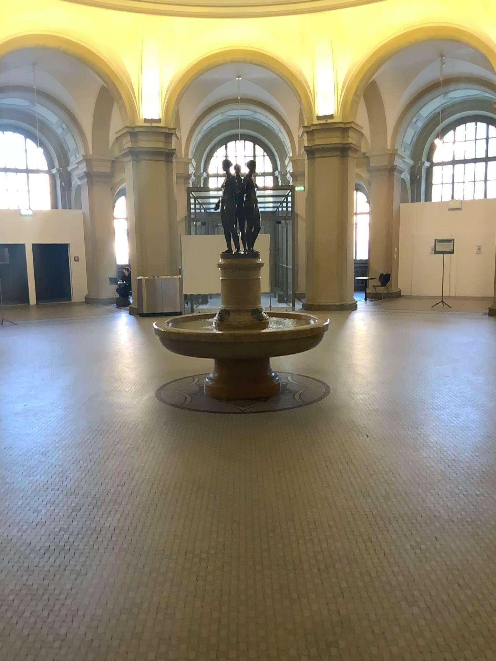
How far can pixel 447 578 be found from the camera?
102 inches

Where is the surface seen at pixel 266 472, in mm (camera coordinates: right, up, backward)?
(135, -1052, -3865)

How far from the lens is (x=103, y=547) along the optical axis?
2.92 meters

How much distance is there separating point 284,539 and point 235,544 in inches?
10.5

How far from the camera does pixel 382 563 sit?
2.72m

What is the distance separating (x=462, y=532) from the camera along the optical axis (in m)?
3.02

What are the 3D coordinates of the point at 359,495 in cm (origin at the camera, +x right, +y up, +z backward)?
(71, -109, -347)

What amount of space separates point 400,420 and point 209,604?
2.87m

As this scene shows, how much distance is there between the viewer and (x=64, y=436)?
4633 mm

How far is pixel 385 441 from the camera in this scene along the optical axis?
4391mm

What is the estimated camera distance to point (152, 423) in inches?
196

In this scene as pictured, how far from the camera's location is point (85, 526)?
124 inches

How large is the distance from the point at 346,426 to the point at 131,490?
203cm

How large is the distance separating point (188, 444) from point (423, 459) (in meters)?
1.82

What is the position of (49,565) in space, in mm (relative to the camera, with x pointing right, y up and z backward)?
(-995, -1219, -2760)

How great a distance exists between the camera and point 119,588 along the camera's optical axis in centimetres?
255
